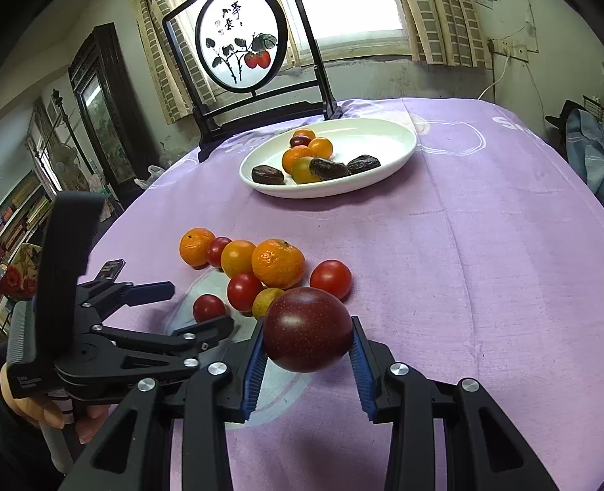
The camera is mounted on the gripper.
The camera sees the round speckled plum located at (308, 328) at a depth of 94 mm.
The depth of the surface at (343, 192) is 253 mm.
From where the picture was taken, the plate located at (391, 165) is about 235 mm away.
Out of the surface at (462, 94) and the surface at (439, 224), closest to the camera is the surface at (439, 224).
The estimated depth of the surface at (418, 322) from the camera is 144 mm.
